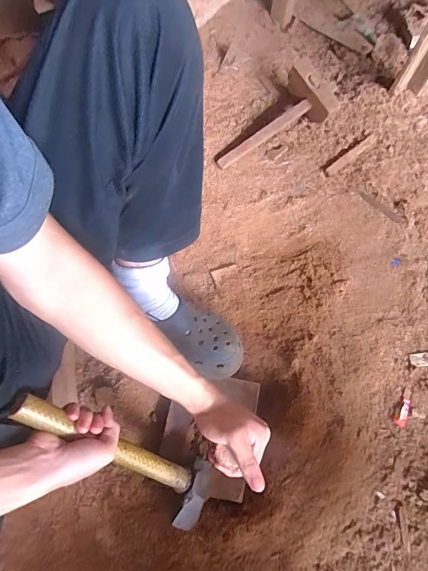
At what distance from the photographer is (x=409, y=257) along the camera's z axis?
0.730m

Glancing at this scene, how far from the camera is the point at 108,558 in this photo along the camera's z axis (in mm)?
544

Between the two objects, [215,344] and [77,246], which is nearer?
[77,246]

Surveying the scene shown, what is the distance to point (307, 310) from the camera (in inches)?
26.34

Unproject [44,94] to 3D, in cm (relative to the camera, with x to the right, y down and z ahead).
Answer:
(-14.2, -16.0, 30.6)

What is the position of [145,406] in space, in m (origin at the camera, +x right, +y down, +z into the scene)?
(-0.112, 0.198, 0.599)

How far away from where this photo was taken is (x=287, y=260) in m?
0.715

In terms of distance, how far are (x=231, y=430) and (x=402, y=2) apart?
3.872 ft

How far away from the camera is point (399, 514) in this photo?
576 millimetres

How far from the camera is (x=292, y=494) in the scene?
567mm

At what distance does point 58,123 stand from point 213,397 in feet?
1.034

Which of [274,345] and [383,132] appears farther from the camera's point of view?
[383,132]

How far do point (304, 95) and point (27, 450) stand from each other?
0.812 metres

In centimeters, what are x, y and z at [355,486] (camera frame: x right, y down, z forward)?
(22.1, 31.4, 57.4)

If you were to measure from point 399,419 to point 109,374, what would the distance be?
0.494 m

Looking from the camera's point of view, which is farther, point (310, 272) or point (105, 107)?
point (310, 272)

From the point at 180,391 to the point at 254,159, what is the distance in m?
0.552

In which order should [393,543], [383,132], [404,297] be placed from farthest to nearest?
[383,132]
[404,297]
[393,543]

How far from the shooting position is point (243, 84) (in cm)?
85.3

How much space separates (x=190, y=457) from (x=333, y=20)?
1073 mm

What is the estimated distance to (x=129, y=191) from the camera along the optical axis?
0.369 metres

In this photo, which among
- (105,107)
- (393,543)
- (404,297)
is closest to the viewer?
(105,107)

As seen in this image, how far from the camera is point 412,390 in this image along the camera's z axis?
638 millimetres
